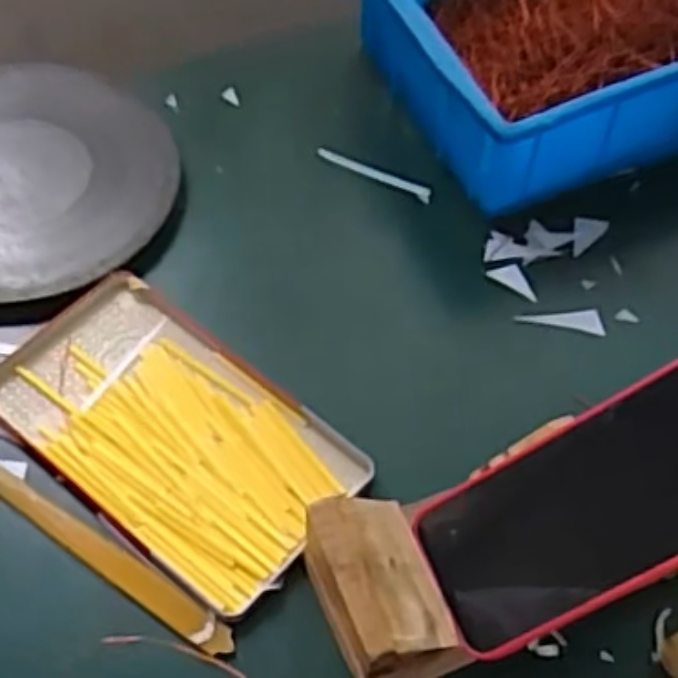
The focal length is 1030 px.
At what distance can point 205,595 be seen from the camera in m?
0.504

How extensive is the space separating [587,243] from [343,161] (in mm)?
163

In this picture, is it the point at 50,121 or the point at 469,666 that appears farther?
the point at 50,121

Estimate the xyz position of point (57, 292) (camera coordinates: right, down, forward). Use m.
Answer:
(-0.163, -0.027, 0.595)

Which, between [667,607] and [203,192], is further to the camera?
[203,192]

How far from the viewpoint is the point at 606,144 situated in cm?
64.0

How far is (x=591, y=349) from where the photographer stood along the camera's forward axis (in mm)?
608

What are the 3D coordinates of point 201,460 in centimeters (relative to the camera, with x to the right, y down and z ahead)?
(-7.4, 6.5, 54.9)

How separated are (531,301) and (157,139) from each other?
0.254 metres

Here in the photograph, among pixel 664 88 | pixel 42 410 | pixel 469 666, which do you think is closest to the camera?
pixel 469 666

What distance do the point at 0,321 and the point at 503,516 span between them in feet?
1.012

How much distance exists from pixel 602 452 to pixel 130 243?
301 millimetres

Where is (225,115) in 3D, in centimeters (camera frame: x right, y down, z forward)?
(-7.6, -14.9, 70.1)

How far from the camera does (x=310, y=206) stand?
2.169ft

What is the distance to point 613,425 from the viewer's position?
0.475m

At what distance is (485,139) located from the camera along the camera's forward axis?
62.7 cm

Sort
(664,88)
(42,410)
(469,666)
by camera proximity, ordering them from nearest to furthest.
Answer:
(469,666)
(42,410)
(664,88)

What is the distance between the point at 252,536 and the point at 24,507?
120 mm

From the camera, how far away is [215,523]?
0.529m

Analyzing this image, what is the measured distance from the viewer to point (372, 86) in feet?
2.324

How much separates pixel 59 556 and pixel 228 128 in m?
0.311

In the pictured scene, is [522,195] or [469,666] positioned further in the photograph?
[522,195]

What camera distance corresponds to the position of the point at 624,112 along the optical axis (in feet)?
2.028
